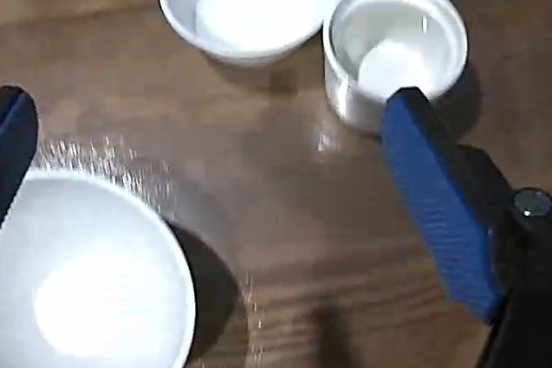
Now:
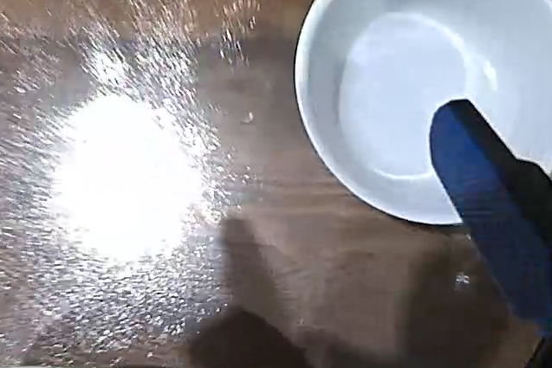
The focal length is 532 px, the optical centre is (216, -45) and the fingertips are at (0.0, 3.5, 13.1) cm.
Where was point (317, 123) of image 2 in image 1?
[180, 25]
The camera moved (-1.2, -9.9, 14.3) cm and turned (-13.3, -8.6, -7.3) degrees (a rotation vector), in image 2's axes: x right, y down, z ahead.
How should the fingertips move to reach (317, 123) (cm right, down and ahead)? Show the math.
Same point in image 1: (180, 25)
Lens distortion: small
With the camera's turn undone = (180, 25) rotated by (13.3, 8.6, 7.3) degrees = (259, -99)
Parallax in y = -99 - 123 = -222 px
Pixels from centre = -99 - (-45) = -54 px
Depth = (focal length * move down - pixels from centre * move ahead) / parallax = (532 * (-9.9) - (-54) * 14.3) / (-222) = (-5266.8 - (-772.2)) / (-222) = -4494.6 / (-222) = 20.2 cm
Right of the camera ~ 4.0 cm
Down from the camera ~ 6.8 cm
From the fingertips = (right, down, depth) - fingertips = (4.0, 6.8, 20.2) - (0.0, 3.5, 13.1) = (4.0, 3.3, 7.1) cm
Between the fingers? no
